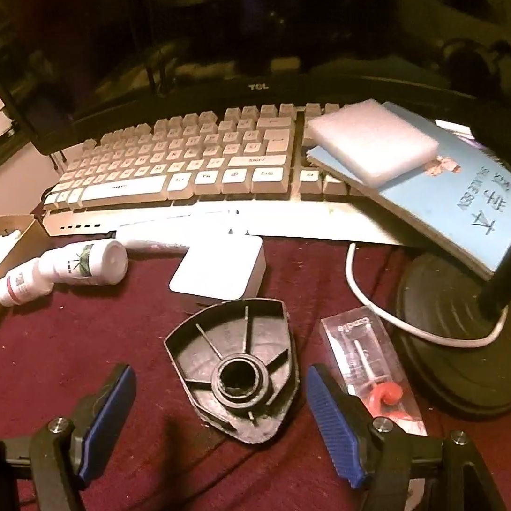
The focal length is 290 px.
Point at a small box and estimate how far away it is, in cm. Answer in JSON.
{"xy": [224, 266], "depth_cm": 16.3}
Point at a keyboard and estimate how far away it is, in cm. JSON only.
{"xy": [243, 165], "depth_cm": 21.0}
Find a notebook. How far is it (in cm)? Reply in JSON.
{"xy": [462, 199], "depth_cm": 12.7}
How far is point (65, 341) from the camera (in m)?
0.187
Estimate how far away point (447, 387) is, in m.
0.097
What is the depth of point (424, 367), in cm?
10.7
